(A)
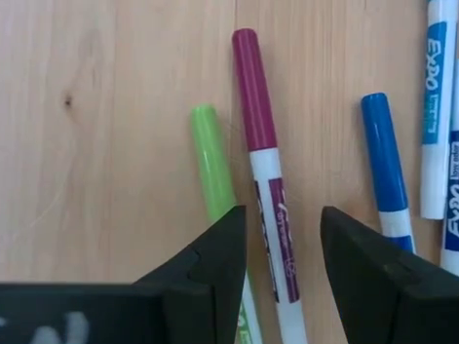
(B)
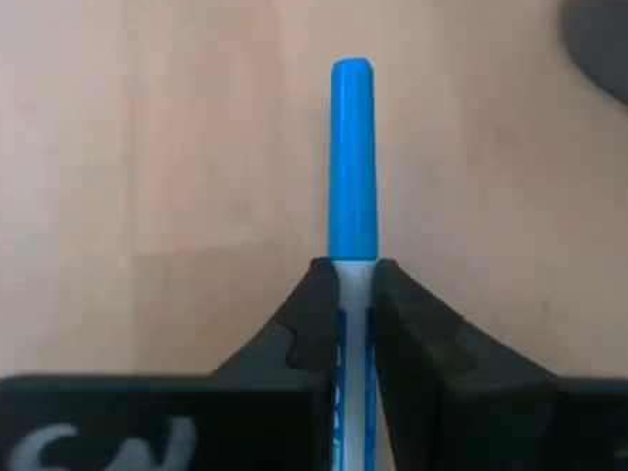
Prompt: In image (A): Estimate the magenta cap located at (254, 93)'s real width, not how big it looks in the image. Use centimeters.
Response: 1.0

